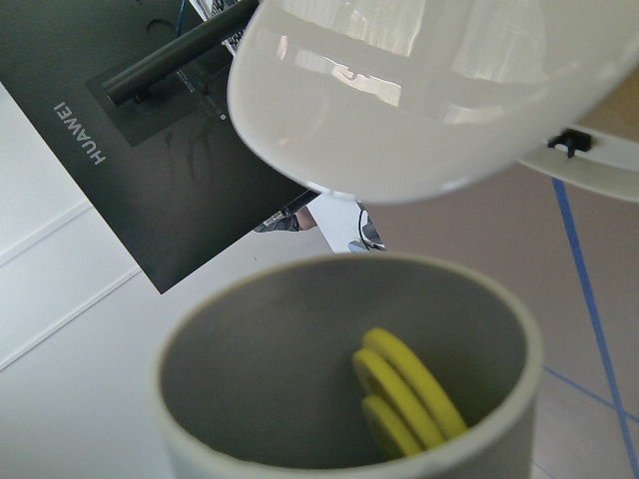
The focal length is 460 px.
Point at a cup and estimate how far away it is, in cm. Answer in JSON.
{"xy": [258, 394], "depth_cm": 13.5}
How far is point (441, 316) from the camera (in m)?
0.13
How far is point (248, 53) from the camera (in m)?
0.13
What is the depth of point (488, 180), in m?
0.46
